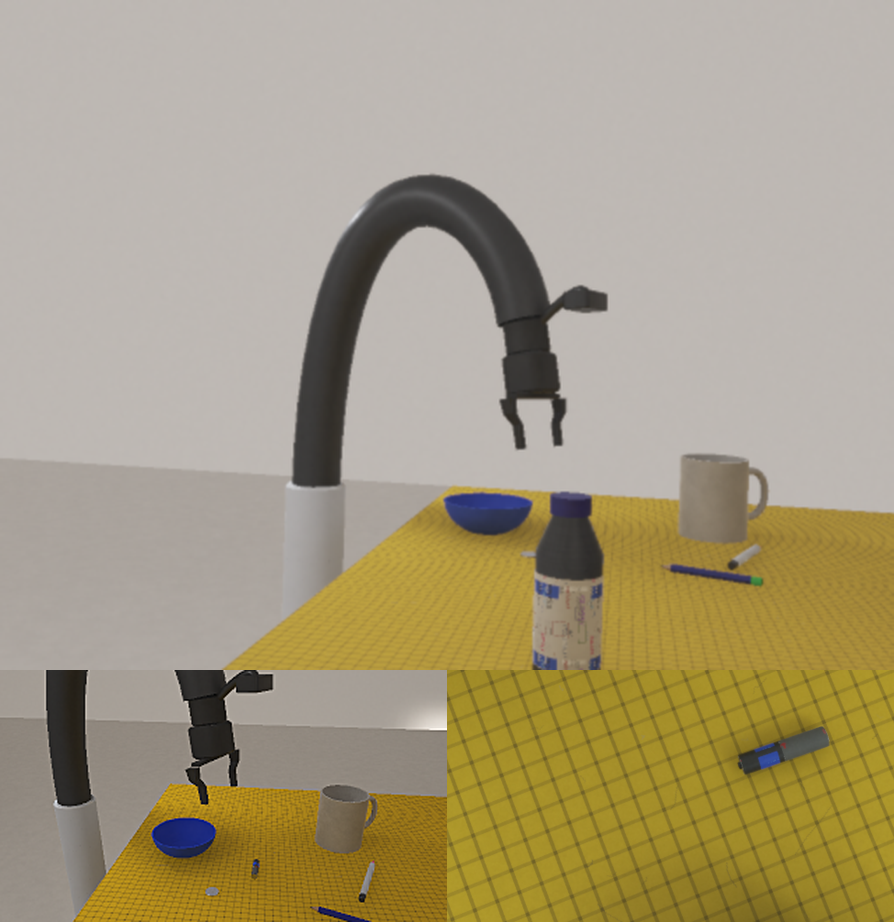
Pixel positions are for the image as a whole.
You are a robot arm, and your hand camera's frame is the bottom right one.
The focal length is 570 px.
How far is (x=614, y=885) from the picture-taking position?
11.19 inches

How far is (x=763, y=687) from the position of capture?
0.920ft

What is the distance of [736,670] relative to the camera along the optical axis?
282mm

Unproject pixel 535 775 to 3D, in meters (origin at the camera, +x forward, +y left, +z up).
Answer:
(0.288, 0.065, 0.010)

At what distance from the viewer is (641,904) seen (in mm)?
283

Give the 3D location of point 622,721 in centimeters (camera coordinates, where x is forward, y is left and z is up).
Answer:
(28.5, 2.3, 3.7)

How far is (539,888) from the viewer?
0.287 m

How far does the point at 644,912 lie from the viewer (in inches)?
11.14

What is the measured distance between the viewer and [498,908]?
288mm

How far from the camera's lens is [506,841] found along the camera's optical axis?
0.289 metres
